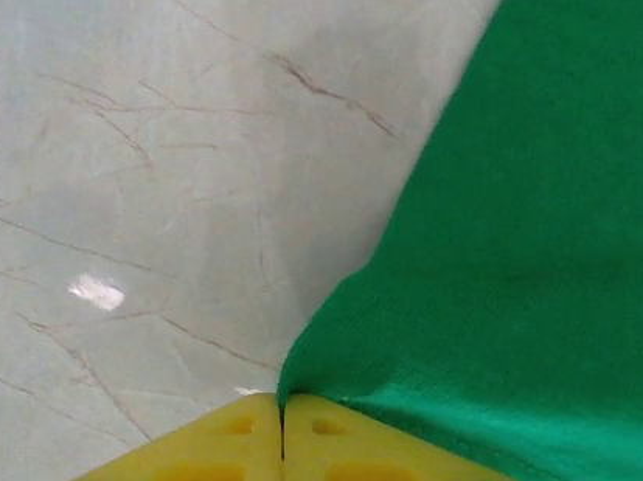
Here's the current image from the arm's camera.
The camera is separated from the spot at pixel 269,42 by 4.1 inches.
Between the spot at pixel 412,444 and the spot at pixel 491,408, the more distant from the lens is the spot at pixel 491,408.
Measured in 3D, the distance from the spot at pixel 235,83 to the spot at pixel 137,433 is 2.9 inches.
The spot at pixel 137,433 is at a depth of 4.9 inches.
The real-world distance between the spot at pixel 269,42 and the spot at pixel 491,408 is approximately 2.9 inches.
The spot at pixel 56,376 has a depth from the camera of 4.8 inches.
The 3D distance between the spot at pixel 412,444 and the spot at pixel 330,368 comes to 1.3 inches.
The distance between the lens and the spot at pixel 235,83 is 4.2 inches.
